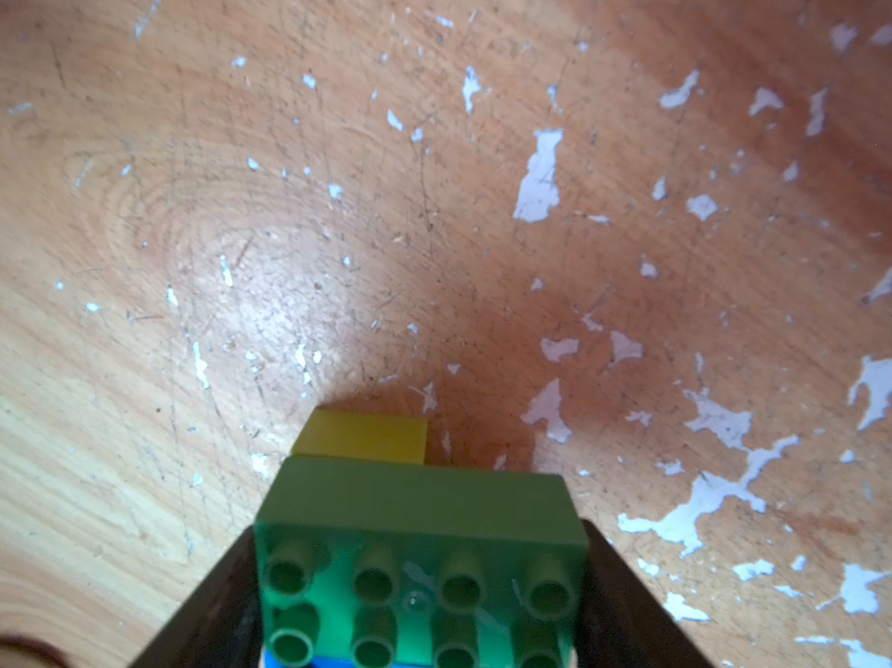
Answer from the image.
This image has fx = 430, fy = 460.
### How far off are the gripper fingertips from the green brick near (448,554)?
Something like 1.7 centimeters.

